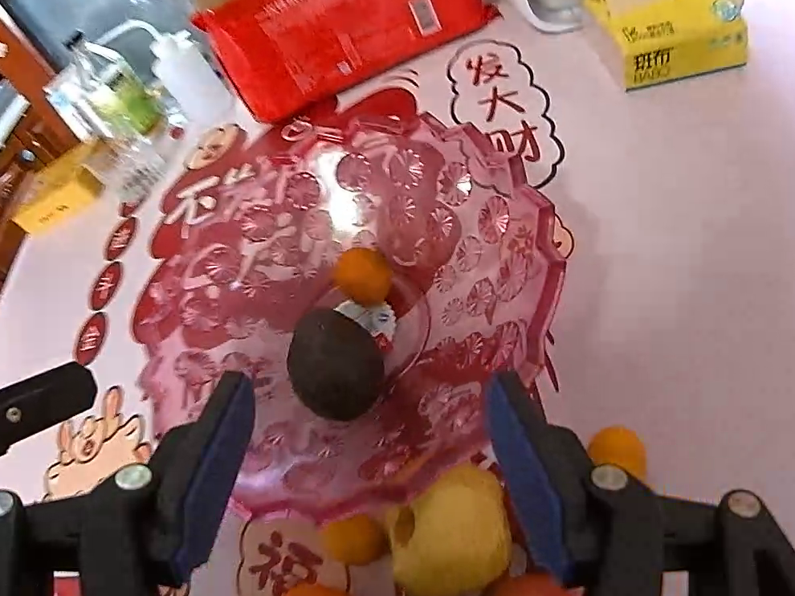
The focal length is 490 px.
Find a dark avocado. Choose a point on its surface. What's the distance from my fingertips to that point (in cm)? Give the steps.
Where the fingertips would meet: pixel (373, 388), depth: about 12.9 cm
Dark avocado: pixel (334, 357), depth: about 27.2 cm
Ahead = object depth - fingertip depth = 27.2 - 12.9 = 14.3 cm
Right of the fingertips: about -2.1 cm
Down from the fingertips: about 2.3 cm
Total distance = sqrt(ahead^2 + right^2 + down^2) = sqrt(14.3^2 + (-2.1)^2 + 2.3^2) = 14.6 cm
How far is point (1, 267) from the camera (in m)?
1.200
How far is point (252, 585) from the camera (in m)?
0.254
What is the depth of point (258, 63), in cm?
47.1
